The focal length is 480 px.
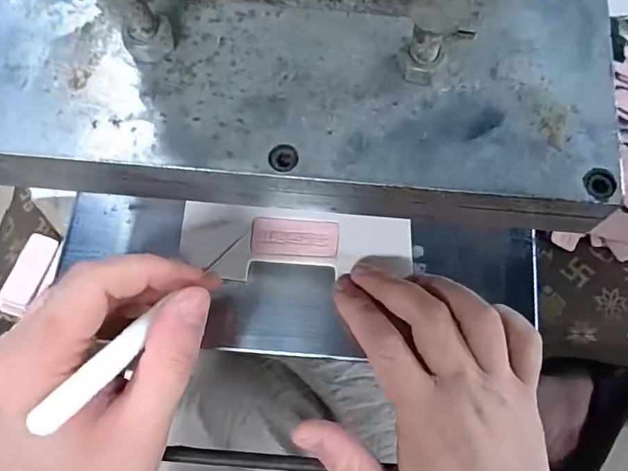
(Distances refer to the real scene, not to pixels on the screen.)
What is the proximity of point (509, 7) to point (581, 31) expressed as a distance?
1.34 inches

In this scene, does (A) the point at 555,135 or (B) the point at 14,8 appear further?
(B) the point at 14,8

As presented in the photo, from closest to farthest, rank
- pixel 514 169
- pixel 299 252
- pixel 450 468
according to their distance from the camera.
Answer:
pixel 514 169
pixel 450 468
pixel 299 252

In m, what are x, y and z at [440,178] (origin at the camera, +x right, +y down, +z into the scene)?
(0.052, -0.023, 0.191)

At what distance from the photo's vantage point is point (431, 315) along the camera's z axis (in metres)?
0.231

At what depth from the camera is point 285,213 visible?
29.3cm

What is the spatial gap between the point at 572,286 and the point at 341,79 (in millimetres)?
247

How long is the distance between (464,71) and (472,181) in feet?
0.171

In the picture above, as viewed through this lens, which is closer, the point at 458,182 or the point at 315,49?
the point at 458,182

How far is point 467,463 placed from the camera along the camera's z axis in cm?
21.3

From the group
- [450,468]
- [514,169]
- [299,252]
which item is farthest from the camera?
[299,252]

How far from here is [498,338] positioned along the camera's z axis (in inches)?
8.97

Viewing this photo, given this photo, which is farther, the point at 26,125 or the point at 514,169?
the point at 26,125

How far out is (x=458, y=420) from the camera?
0.218 metres

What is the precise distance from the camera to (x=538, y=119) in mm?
196

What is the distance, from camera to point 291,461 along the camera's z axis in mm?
253

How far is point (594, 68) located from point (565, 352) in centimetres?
20.7

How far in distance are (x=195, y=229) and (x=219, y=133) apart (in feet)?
0.311

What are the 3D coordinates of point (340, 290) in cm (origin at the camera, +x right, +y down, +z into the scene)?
(1.6, 3.1, 26.3)

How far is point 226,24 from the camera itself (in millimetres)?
223

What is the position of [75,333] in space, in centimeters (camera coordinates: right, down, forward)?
(-9.5, 4.0, 20.1)

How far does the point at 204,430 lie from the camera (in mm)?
386

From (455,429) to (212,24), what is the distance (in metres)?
0.216
